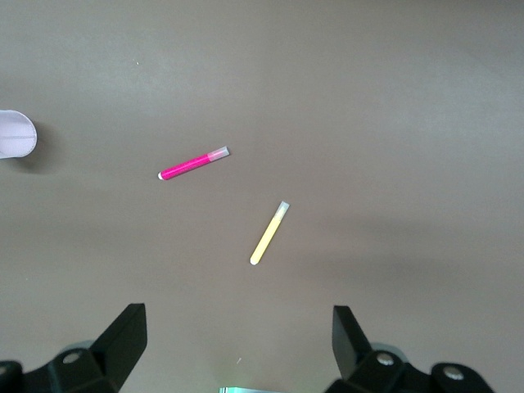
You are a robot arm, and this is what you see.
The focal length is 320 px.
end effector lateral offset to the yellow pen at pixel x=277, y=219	Right by 4 cm
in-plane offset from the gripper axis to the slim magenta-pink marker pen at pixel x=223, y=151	Left by 6 cm, then up by 9 cm
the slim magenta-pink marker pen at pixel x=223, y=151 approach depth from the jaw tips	41 cm
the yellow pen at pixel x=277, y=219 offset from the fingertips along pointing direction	42 cm
